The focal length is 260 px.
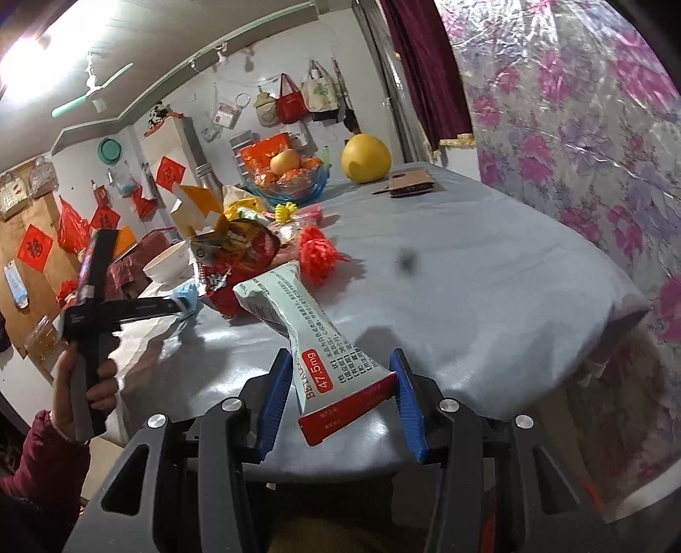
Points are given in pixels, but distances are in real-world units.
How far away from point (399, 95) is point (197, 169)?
211.5cm

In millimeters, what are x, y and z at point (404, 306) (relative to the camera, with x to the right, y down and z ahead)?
(47, 13, 197)

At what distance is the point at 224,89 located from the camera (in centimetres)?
189.5

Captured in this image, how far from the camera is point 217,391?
0.178m

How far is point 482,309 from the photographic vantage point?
0.163 m

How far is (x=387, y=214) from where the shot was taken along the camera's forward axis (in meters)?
0.385

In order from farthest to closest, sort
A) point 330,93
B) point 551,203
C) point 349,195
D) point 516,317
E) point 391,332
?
1. point 330,93
2. point 349,195
3. point 551,203
4. point 391,332
5. point 516,317

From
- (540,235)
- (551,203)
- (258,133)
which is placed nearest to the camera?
(540,235)

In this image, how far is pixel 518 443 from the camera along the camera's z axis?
5.4cm

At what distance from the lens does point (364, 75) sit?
1.768m

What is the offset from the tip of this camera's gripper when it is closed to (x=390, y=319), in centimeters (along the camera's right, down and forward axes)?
(3.3, -1.4, 6.1)

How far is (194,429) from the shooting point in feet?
0.215

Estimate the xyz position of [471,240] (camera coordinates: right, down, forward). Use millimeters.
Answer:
(134, -51, 246)

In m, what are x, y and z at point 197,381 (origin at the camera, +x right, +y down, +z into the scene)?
(-0.127, 0.081, 0.193)

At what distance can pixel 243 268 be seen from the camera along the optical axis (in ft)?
0.820

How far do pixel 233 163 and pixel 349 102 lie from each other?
1330 millimetres

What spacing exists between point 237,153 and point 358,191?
7.240 feet

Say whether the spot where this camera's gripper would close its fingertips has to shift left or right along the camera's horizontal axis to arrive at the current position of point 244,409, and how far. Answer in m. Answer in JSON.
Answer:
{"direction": "left", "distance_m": 0.032}

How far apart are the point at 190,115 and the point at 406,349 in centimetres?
315.5

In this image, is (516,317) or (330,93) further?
(330,93)

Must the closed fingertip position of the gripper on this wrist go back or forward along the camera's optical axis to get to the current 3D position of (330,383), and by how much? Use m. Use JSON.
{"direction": "back", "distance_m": 0.031}

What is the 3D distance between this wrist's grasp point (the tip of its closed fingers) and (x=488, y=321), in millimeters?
97

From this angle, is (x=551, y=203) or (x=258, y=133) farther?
(x=258, y=133)

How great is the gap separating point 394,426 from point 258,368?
111 millimetres

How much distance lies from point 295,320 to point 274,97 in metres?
2.720

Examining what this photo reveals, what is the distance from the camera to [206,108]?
1.994m

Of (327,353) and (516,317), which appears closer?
(327,353)
